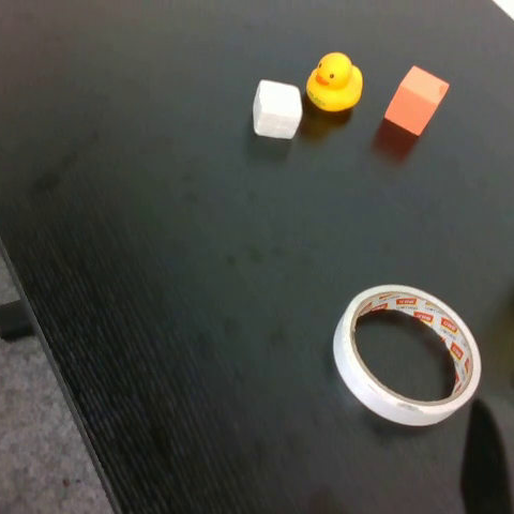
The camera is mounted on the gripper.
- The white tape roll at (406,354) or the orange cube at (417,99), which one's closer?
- The white tape roll
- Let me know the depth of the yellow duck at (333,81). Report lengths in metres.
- 0.501 m
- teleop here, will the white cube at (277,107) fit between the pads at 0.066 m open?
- Yep
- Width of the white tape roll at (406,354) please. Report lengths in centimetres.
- 8.6 cm
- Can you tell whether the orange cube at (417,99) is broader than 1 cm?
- Yep
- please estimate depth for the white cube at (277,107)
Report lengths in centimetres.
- 47.4 cm
